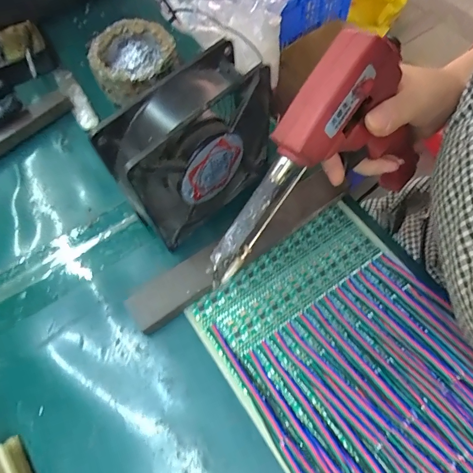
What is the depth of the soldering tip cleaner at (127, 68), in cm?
38.3
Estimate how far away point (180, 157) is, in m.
0.256
